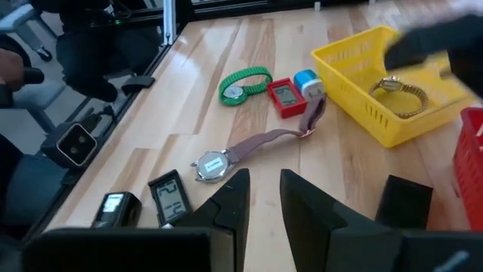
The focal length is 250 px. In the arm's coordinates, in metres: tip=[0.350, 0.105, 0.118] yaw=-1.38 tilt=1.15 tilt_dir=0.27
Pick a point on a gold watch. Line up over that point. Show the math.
Gold watch: pixel (396, 95)
Spot straight below the gripper: (285, 269)
Gap right in the image ≈ 0.164 m
Gap up in the image ≈ 0.188 m
Image right, in the arm's axes = (cos(yaw), sin(yaw)) = (cos(-1.38), sin(-1.38)) = (0.190, -0.982)
Image up, in the arm's axes = (-sin(yaw), cos(yaw)) = (0.982, 0.190)
Move = gap right × image right + gap up × image up = 0.164 × (0.190, -0.982) + 0.188 × (0.982, 0.190) = (0.216, -0.125) m
Goal = tip + move = (0.350, 0.105) + (0.216, -0.125) = (0.566, -0.020) m
Distance to move = √(0.216² + (-0.125)²) = 0.250 m
Lined up before moving (within 0.02 m)? 0.250 ≥ 0.02, so no
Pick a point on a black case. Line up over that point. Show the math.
Black case: pixel (404, 200)
Spot straight below the gripper: (285, 269)
Gap right in the image ≈ 0.107 m
Gap up in the image ≈ 0.042 m
Image right, in the arm's axes = (cos(yaw), sin(yaw)) = (cos(-1.38), sin(-1.38)) = (0.190, -0.982)
Image up, in the arm's axes = (-sin(yaw), cos(yaw)) = (0.982, 0.190)
Move = gap right × image right + gap up × image up = 0.107 × (0.190, -0.982) + 0.042 × (0.982, 0.190) = (0.062, -0.097) m
Goal = tip + move = (0.350, 0.105) + (0.062, -0.097) = (0.412, 0.008) m
Distance to move = √(0.062² + (-0.097)²) = 0.115 m
Lined up before moving (within 0.02 m)? 0.115 ≥ 0.02, so no
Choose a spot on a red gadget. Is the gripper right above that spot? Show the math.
Red gadget: pixel (284, 96)
Spot straight below the gripper: (285, 269)
Gap right in the image ≈ 0.026 m
Gap up in the image ≈ 0.209 m
Image right, in the arm's axes = (cos(yaw), sin(yaw)) = (cos(-1.38), sin(-1.38)) = (0.190, -0.982)
Image up, in the arm's axes = (-sin(yaw), cos(yaw)) = (0.982, 0.190)
Move = gap right × image right + gap up × image up = 0.026 × (0.190, -0.982) + 0.209 × (0.982, 0.190) = (0.210, 0.014) m
Goal = tip + move = (0.350, 0.105) + (0.210, 0.014) = (0.560, 0.119) m
Distance to move = √(0.210² + 0.014²) = 0.210 m
Lined up (within 0.02 m)? 0.210 ≥ 0.02, so no
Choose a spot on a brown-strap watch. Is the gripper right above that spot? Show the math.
Brown-strap watch: pixel (249, 147)
Spot straight below the gripper: (285, 269)
Gap right in the image ≈ -0.024 m
Gap up in the image ≈ 0.125 m
Image right, in the arm's axes = (cos(yaw), sin(yaw)) = (cos(-1.38), sin(-1.38)) = (0.190, -0.982)
Image up, in the arm's axes = (-sin(yaw), cos(yaw)) = (0.982, 0.190)
Move = gap right × image right + gap up × image up = -0.024 × (0.190, -0.982) + 0.125 × (0.982, 0.190) = (0.118, 0.047) m
Goal = tip + move = (0.350, 0.105) + (0.118, 0.047) = (0.468, 0.152) m
Distance to move = √(0.118² + 0.047²) = 0.127 m
Lined up (within 0.02 m)? 0.127 ≥ 0.02, so no
